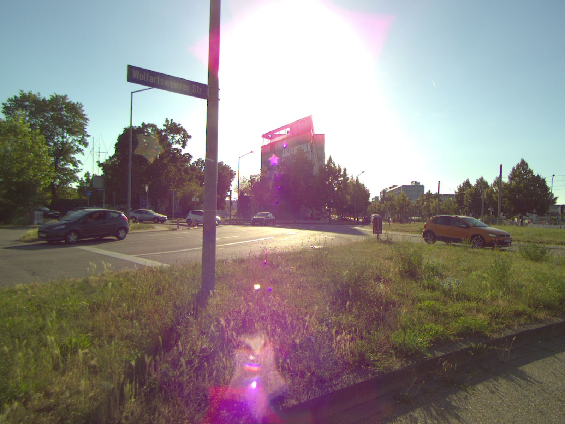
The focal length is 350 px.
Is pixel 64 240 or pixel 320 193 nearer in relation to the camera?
pixel 64 240

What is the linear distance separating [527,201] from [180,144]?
75.0 metres

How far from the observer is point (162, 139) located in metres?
54.7

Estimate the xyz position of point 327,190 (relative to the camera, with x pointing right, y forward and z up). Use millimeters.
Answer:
(8560, 66279, 3844)

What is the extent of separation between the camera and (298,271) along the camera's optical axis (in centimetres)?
628

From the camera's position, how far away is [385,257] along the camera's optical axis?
8756 millimetres

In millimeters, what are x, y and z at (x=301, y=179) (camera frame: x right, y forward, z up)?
(3377, 62064, 5495)

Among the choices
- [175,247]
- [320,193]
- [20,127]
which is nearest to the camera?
[175,247]

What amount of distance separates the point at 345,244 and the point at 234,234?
27.5 feet

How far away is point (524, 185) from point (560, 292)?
284 feet

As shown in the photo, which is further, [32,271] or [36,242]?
[36,242]

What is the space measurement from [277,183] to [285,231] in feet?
136

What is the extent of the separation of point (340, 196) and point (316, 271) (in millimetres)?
60165

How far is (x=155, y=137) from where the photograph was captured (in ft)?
186

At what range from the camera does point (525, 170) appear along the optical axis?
79335mm

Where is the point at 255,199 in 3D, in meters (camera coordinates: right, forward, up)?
(-4.52, 57.27, 2.02)

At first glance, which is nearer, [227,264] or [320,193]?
[227,264]

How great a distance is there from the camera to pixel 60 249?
10595mm

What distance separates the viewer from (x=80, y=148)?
65.3 meters

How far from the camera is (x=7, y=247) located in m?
10.9

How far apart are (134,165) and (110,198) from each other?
24.7 ft

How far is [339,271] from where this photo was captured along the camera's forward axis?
5.30 meters

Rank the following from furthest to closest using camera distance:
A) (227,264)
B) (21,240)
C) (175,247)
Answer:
(21,240), (175,247), (227,264)
